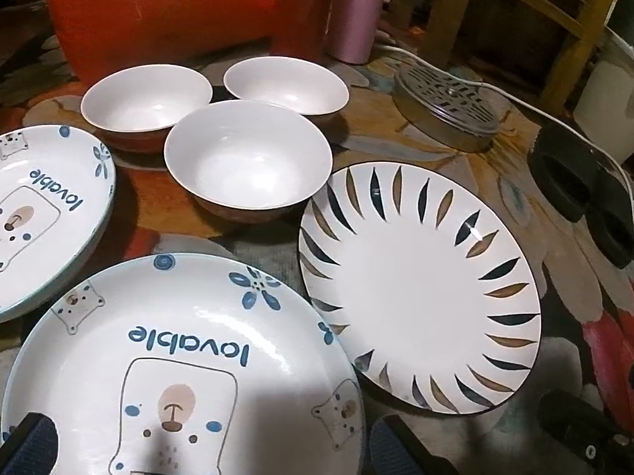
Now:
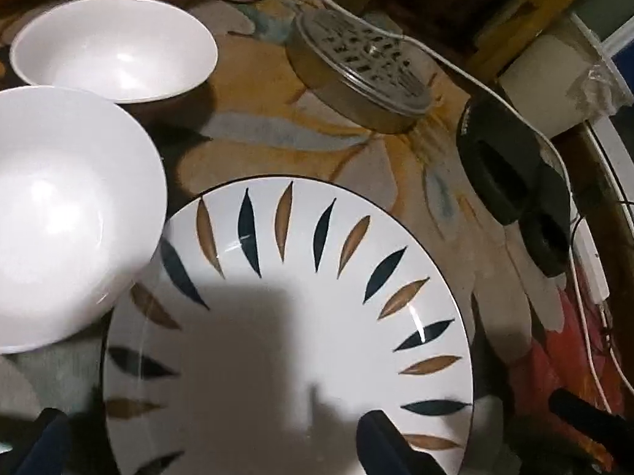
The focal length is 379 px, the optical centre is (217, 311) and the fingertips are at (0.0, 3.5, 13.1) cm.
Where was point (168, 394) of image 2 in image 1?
[333, 273]
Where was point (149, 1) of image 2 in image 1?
[298, 60]
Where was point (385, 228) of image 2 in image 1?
[465, 199]
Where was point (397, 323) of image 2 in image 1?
[480, 262]
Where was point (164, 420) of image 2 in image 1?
[330, 287]
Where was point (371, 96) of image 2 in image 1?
[452, 123]
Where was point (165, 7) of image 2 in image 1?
[310, 63]
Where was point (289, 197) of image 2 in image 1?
[399, 174]
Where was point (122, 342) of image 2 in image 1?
[309, 235]
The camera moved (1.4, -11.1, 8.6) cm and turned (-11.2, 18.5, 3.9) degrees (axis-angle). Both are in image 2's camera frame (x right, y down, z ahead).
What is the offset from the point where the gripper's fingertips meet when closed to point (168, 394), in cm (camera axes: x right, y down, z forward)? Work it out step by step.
In image 1: (333, 273)
Lens distortion: small
Without the rotation = (333, 273) rotated by (11.2, -18.5, -3.9) degrees = (204, 195)
Parallax in y = 195 - 394 = -199 px
Pixels from centre = 195 - 311 = -116 px
Depth = (focal length × move down - pixels from centre × move ahead) / parallax = (379 × (-11.1) - (-116) × 8.6) / (-199) = (-4206.9 - (-997.6)) / (-199) = -3209.3 / (-199) = 16.1 cm
Right of the camera = (x - centre x) × depth / focal length = (168 - 217) × 16.1 / 379 = -2.1 cm
Down from the camera = (y - centre y) × depth / focal length = (394 - 311) × 16.1 / 379 = 3.5 cm
From the fingertips = (right, down, depth) - fingertips = (-2.1, 3.5, 16.1) - (0.0, 3.5, 13.1) = (-2.1, 0.0, 3.0) cm
If I closed now, would that point be between the fingertips? no
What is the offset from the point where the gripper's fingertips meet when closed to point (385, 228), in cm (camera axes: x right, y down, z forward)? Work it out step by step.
In image 1: (465, 199)
Lens distortion: too large to triangulate
Depth ≈ 19.5 cm
Right of the camera ≈ 9.5 cm
Down from the camera ≈ -4.7 cm
From the fingertips = (right, down, depth) - fingertips = (9.5, -4.7, 19.5) - (0.0, 3.5, 13.1) = (9.5, -8.2, 6.4) cm
If I closed now, would that point be between the fingertips? no
